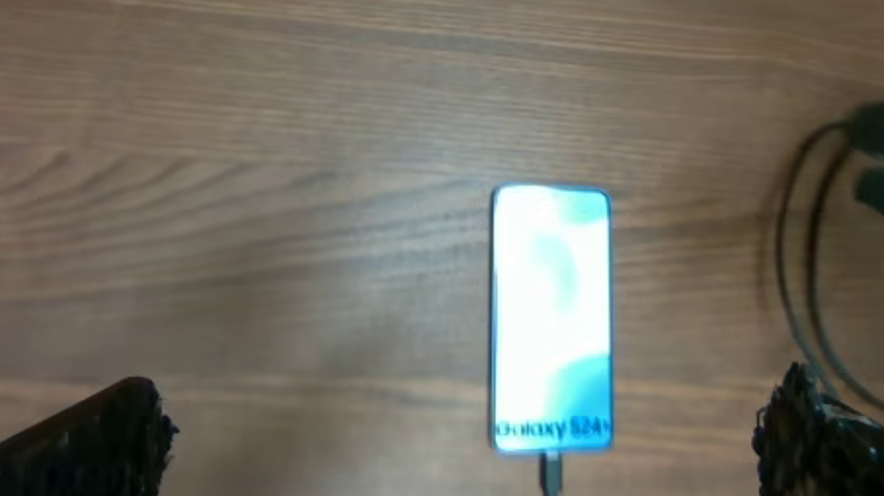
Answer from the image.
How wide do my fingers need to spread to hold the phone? 7.5 centimetres
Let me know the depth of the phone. 39.2 centimetres
